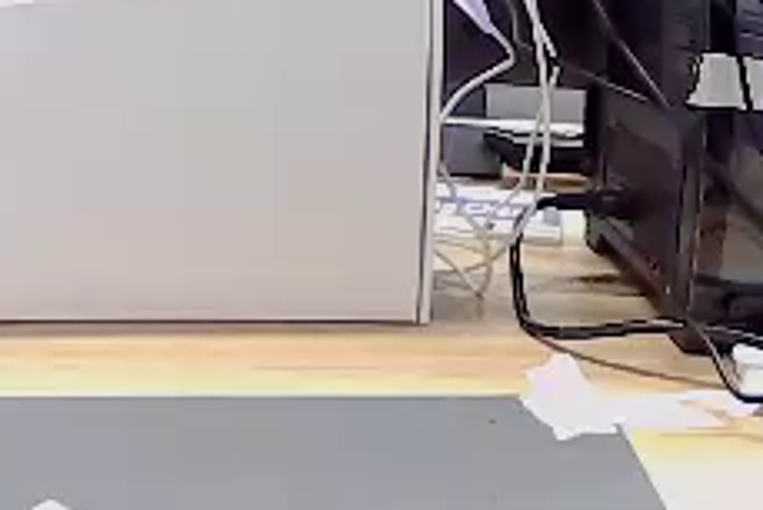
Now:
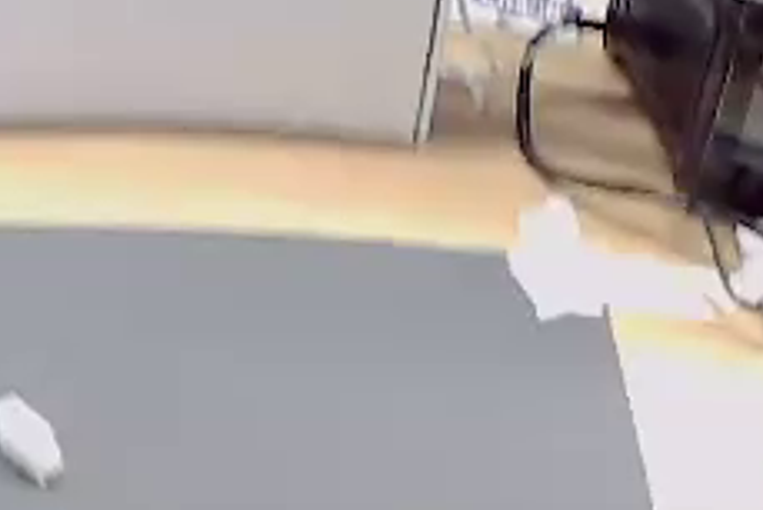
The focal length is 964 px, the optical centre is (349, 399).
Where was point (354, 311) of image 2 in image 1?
[380, 447]
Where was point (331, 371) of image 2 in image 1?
[364, 491]
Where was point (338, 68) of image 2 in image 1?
[339, 252]
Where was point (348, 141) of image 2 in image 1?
[354, 327]
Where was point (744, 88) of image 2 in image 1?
[717, 214]
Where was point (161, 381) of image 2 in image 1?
[196, 507]
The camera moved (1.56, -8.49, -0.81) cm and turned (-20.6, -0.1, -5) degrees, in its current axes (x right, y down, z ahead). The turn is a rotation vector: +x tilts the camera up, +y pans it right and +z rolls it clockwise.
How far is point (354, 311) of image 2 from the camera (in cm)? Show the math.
In image 1: (380, 447)
Lens distortion: small
Without the rotation = (380, 447) rotated by (20.6, 0.1, 5) degrees = (394, 94)
Parallax in y = 94 - 311 = -217 px
Pixels from centre = 94 - 399 = -305 px
Depth = (focal length * move down - pixels from centre * move ahead) / parallax = (964 * (-8.49) - (-305) * (-0.81)) / (-217) = (-8184.36 - 247.05) / (-217) = -8431.41 / (-217) = 38.9 cm
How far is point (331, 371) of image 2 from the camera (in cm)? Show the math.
In image 1: (364, 491)
Lens distortion: small
Without the rotation = (364, 491) rotated by (20.6, 0.1, 5) degrees = (373, 140)
Parallax in y = 140 - 371 = -231 px
Pixels from centre = 140 - 399 = -259 px
Depth = (focal length * move down - pixels from centre * move ahead) / parallax = (964 * (-8.49) - (-259) * (-0.81)) / (-231) = (-8184.36 - 209.79) / (-231) = -8394.15 / (-231) = 36.3 cm
